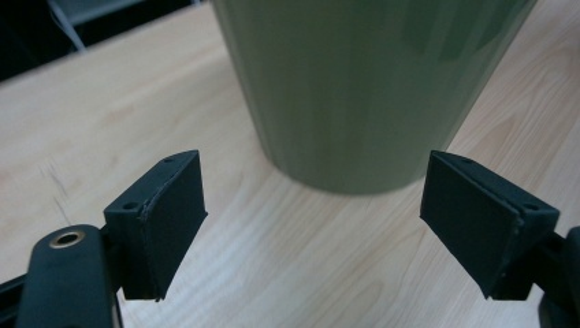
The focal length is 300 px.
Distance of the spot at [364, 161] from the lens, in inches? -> 7.3 in
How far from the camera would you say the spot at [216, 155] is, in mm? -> 253 mm
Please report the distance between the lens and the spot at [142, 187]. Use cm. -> 7.4 cm
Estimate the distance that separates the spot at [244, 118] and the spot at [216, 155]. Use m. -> 0.051 m
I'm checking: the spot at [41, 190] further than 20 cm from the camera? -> Yes
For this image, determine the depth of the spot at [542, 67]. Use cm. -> 30.4 cm
